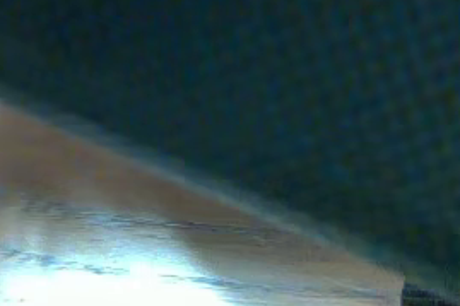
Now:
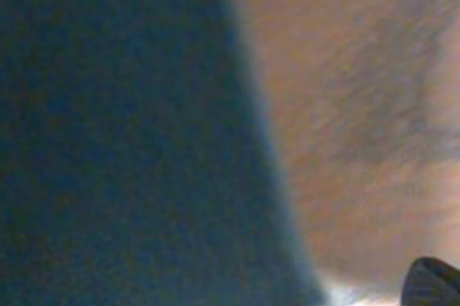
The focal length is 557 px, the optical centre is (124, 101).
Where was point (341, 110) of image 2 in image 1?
out of view
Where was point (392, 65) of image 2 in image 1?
out of view
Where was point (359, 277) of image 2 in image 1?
out of view
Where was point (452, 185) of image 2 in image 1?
out of view
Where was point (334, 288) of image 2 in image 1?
out of view
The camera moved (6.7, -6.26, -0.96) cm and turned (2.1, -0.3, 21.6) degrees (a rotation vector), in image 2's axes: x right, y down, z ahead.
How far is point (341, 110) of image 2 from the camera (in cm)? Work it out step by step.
In image 1: out of view, so can't triangulate
Depth by eye: about 11.2 cm
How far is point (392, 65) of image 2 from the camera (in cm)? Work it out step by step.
In image 1: out of view, so can't triangulate
Depth by eye: about 11.0 cm
